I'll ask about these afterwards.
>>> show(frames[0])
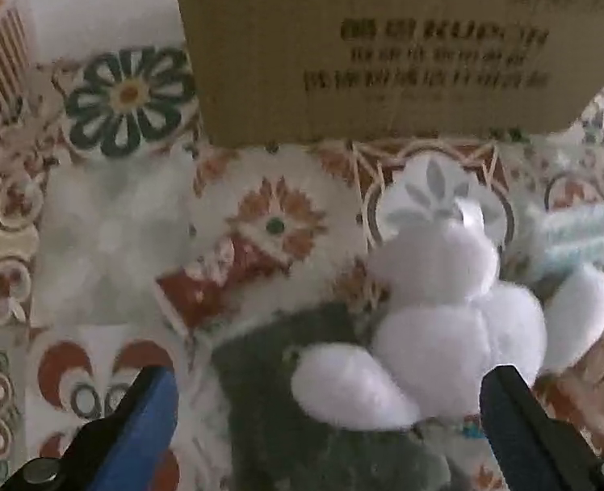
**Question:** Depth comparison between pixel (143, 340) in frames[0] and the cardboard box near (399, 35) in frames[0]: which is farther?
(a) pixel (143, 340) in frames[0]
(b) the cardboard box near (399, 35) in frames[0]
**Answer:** (a) pixel (143, 340) in frames[0]

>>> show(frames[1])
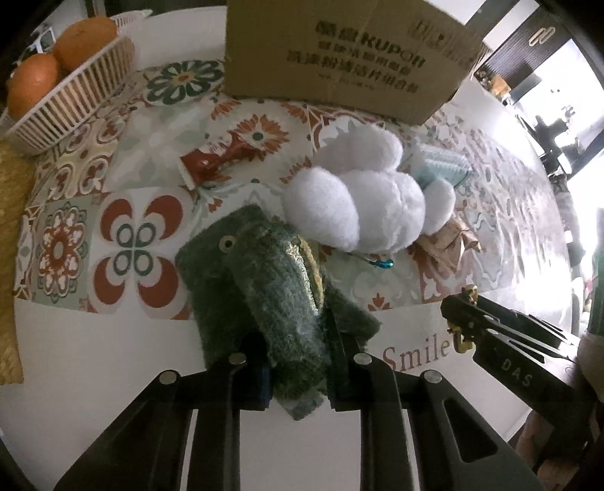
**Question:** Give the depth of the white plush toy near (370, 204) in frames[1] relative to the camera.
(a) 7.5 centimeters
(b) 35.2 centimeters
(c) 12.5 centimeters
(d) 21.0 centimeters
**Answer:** (c) 12.5 centimeters

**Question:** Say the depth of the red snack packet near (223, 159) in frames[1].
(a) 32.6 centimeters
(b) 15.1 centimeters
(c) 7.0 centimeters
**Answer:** (b) 15.1 centimeters

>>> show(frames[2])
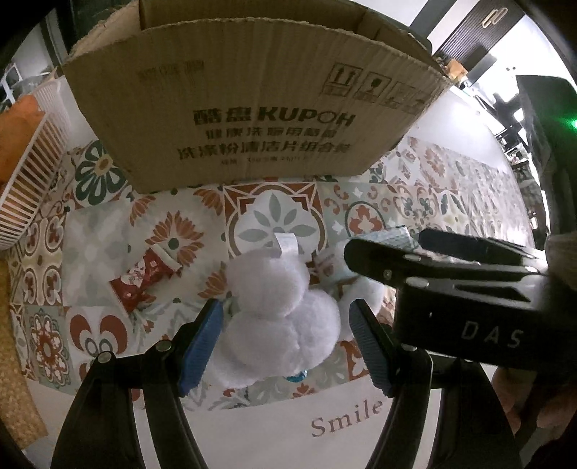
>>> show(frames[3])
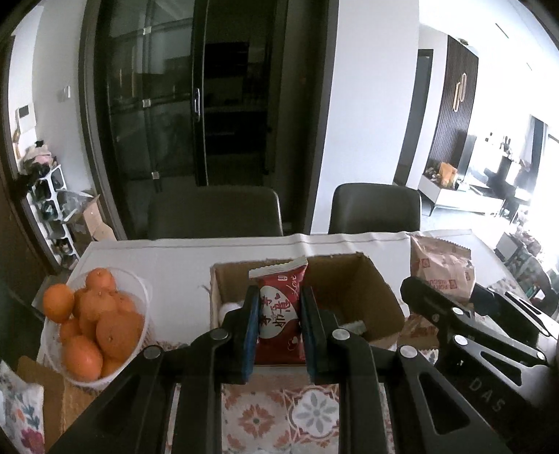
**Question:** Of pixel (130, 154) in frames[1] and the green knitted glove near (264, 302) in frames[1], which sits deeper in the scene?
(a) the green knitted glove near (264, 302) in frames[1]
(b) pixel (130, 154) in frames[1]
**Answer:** (b) pixel (130, 154) in frames[1]

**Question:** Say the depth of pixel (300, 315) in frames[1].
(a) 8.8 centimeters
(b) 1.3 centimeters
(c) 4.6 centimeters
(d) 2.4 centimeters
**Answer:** (a) 8.8 centimeters

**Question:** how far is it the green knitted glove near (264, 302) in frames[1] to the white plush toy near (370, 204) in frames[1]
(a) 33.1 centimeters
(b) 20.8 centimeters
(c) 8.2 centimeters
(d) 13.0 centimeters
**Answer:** (c) 8.2 centimeters

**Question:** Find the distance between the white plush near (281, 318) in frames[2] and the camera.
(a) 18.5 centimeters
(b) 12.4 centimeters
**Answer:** (b) 12.4 centimeters

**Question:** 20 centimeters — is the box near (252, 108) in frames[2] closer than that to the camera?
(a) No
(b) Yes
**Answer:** (b) Yes

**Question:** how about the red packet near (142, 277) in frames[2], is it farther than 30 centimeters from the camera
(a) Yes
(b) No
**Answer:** (b) No

